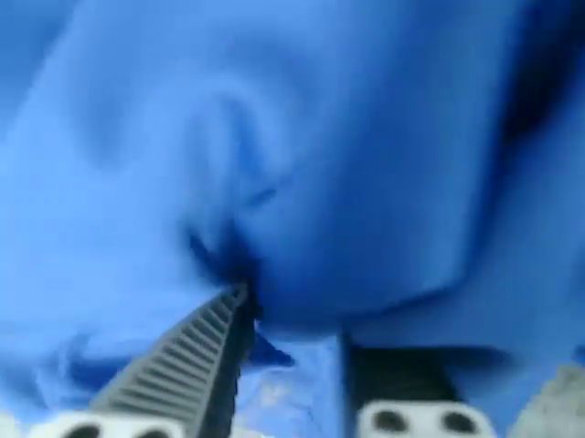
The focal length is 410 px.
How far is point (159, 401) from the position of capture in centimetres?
8.0

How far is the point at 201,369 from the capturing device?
88mm

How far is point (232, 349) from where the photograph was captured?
0.10 meters

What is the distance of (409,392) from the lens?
8.3 cm

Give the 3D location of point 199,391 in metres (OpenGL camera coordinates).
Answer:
(-0.018, -0.035, -0.083)

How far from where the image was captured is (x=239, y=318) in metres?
0.11

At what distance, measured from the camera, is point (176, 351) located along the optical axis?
0.304ft

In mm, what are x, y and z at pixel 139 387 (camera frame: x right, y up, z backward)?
(-30, -34, -83)

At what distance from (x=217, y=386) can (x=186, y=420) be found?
0.01 meters

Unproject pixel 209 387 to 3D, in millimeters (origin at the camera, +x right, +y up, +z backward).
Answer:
(-16, -34, -84)

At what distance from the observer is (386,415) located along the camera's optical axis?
0.07 meters

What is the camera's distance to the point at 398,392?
0.08 meters

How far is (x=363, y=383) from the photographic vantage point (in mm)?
86
